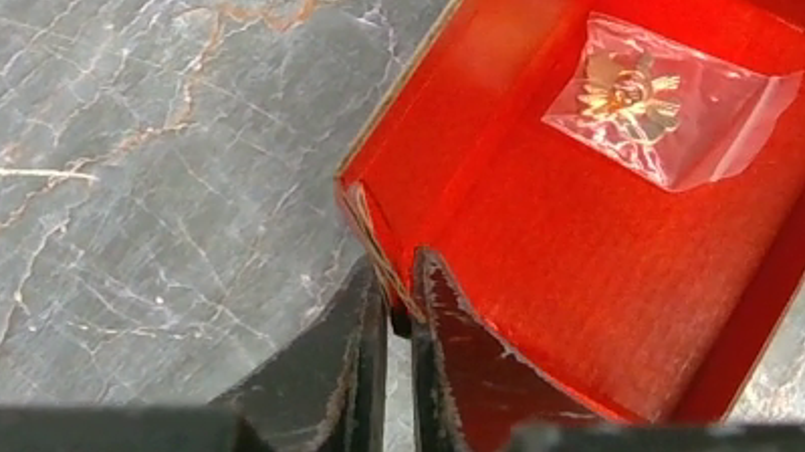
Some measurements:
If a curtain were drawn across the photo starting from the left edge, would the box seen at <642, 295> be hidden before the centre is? No.
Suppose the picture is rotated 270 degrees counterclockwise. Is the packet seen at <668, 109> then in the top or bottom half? Bottom.
